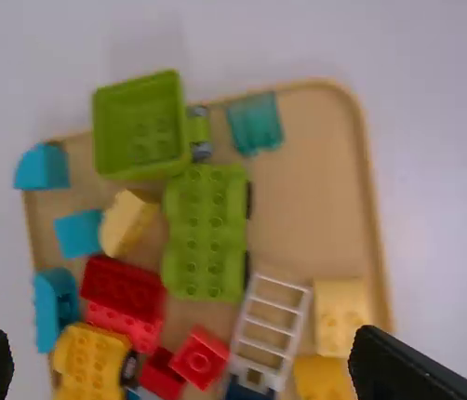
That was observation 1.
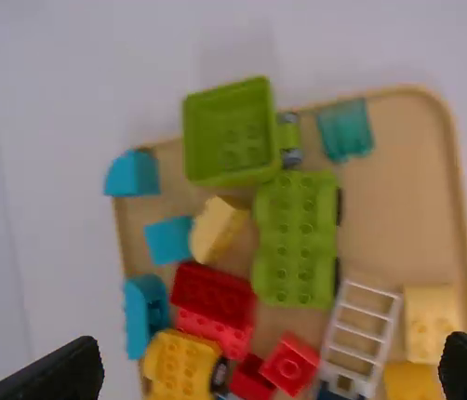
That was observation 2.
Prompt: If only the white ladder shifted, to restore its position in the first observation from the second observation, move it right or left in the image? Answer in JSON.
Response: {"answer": "left"}

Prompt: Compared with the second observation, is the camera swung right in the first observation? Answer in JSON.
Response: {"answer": "yes"}

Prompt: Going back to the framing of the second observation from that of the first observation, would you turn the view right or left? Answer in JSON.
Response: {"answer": "left"}

